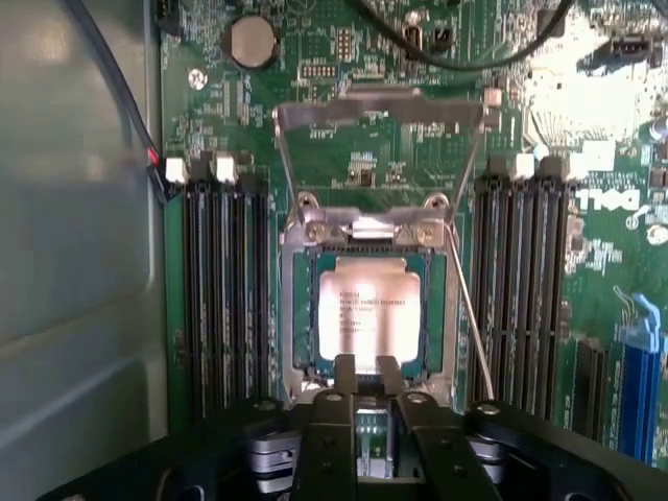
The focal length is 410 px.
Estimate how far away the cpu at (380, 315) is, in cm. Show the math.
Real size ≈ 4.3 cm
Opposite edges: (318, 315), (421, 315)
Size in pixels = 421 − 318 = 103 px
Depth = focal length × real size / size in pixels = 410 × 4.3 / 103 = 17.1 cm
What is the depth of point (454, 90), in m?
0.17
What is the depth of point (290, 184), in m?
0.18
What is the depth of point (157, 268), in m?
0.18
